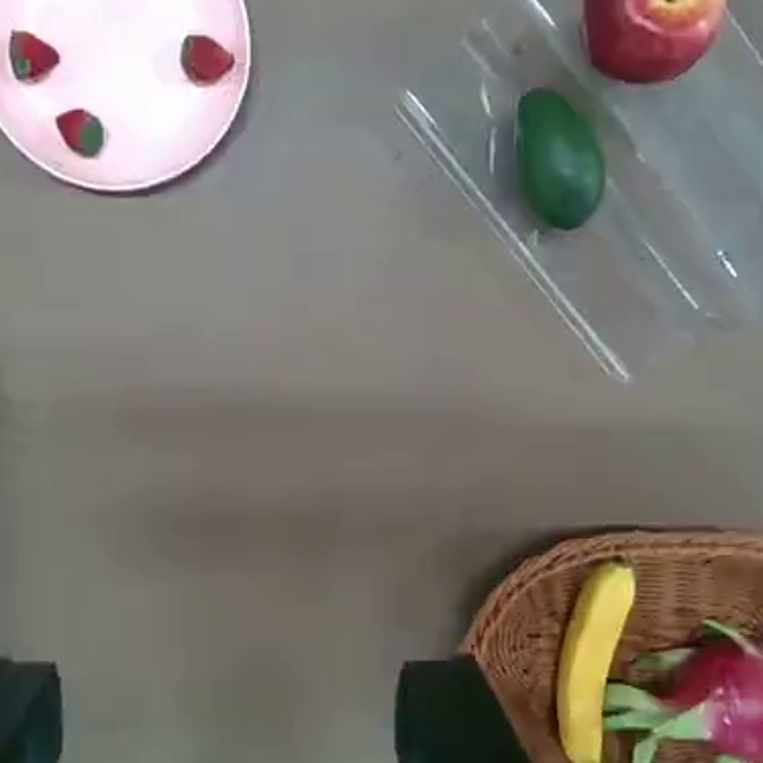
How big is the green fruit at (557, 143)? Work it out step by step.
Actual span ≈ 9.4 cm
Edges: (552, 91), (567, 229)
Span in pixels = √((567 − 552)² + (229 − 91)²) = 139 px
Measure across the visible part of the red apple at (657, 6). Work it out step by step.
Actual span ≈ 7.6 cm
Edges: (584, 6), (725, 6)
Span in pixels = 725 − 584 = 141 px
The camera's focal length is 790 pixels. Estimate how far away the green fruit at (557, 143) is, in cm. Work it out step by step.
Depth = focal length × actual span ÷ span in pixels = 790 × 9.4 ÷ 139 = 53.4 cm
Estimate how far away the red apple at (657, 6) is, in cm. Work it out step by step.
Depth = focal length × actual span ÷ span in pixels = 790 × 7.6 ÷ 141 = 42.6 cm
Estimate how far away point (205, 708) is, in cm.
71.2
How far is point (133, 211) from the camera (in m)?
0.608
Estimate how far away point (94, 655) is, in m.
0.695
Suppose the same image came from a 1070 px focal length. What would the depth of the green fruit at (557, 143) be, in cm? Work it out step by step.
Depth = focal length × actual span ÷ span in pixels = 1070 × 9.4 ÷ 139 = 72.4 cm
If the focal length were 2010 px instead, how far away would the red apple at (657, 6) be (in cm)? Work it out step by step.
Depth = focal length × actual span ÷ span in pixels = 2010 × 7.6 ÷ 141 = 108.3 cm
